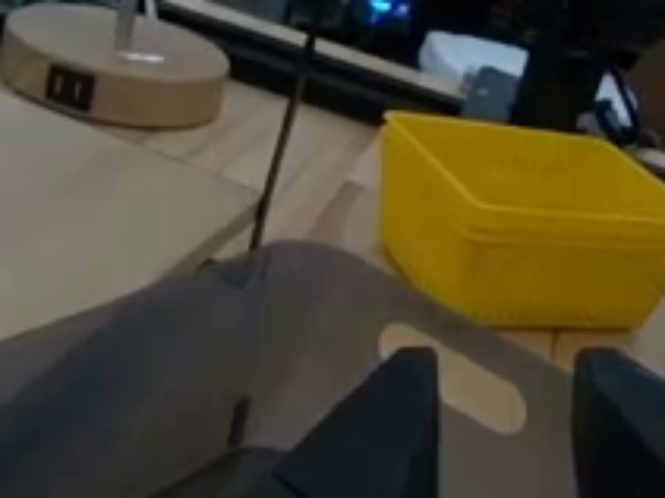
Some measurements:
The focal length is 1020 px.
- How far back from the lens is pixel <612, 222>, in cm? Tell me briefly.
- 48.0 centimeters, roughly.
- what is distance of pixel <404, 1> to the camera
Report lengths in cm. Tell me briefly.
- Somewhere near 307.2 centimeters.
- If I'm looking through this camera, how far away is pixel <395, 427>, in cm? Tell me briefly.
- Estimated at 8.4 centimeters.
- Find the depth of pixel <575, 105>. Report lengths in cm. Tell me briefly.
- Around 70.9 centimeters.
